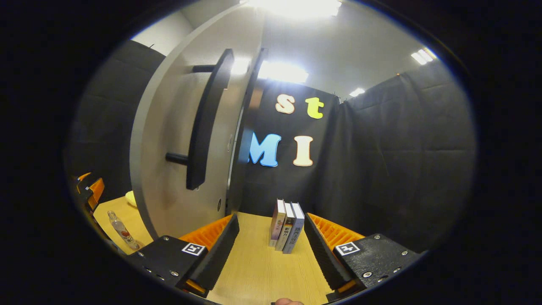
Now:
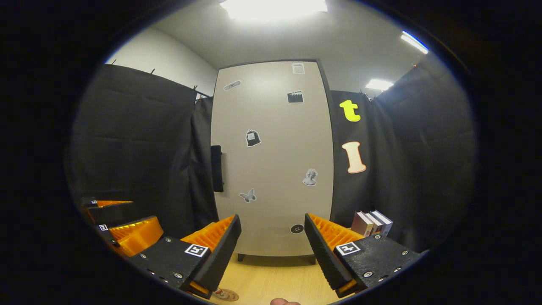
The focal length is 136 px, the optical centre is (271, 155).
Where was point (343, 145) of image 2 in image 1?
[295, 137]
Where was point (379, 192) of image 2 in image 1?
[322, 190]
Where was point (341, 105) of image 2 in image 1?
[307, 100]
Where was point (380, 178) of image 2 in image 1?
[325, 176]
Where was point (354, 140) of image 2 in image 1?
[308, 134]
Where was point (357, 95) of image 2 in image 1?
[328, 96]
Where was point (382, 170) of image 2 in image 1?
[330, 169]
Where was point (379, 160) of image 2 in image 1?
[329, 159]
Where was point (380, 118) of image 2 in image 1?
[342, 120]
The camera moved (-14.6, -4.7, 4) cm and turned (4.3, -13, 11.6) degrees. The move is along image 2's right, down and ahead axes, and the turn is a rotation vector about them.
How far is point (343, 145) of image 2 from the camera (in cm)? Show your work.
Same point in image 1: (295, 137)
Lens distortion: too large to triangulate
Estimated depth ≈ 82.5 cm
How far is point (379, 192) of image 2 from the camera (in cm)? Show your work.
Same point in image 1: (322, 190)
Lens distortion: too large to triangulate
Estimated depth ≈ 61.4 cm
